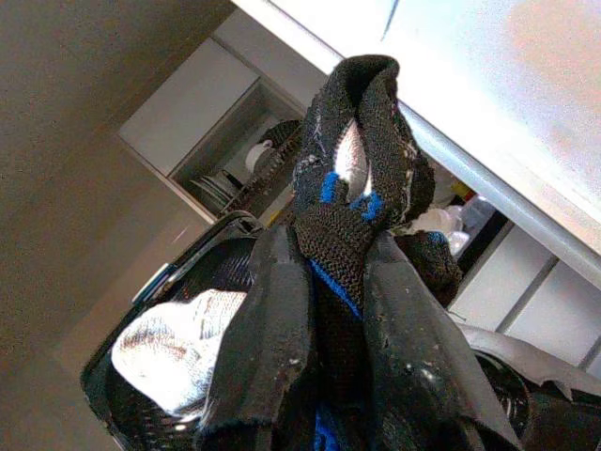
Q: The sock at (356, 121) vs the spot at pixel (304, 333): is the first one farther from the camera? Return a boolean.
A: true
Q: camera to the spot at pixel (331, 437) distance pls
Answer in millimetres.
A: 72 mm
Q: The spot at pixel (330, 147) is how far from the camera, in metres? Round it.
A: 0.10 m
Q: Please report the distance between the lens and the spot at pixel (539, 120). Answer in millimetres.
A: 215 mm
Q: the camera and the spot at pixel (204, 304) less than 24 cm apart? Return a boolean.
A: true
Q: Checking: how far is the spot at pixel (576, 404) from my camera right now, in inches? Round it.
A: 12 in
